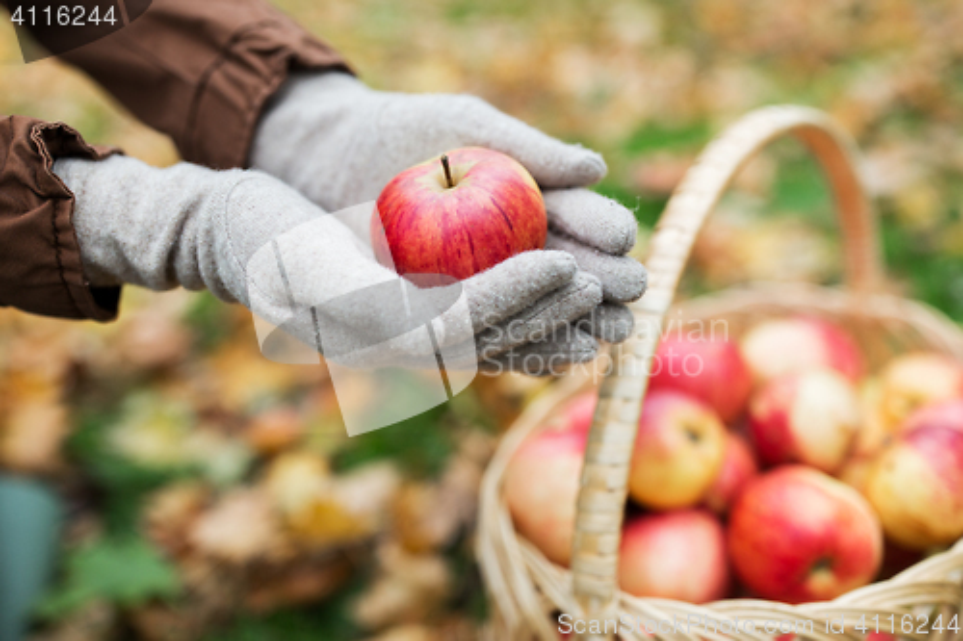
Can u tell how long the gray knitted glove near <312, 268> is
I need it in centimeters.
Answer:
22.7
Can you see whether the gray knitted glove near <312, 268> or the jacket cuff near <249, 89> is farther from the camera?
Answer:
jacket cuff
distance from camera to the basket handle? I need it in centimeters.
Answer:
37.0
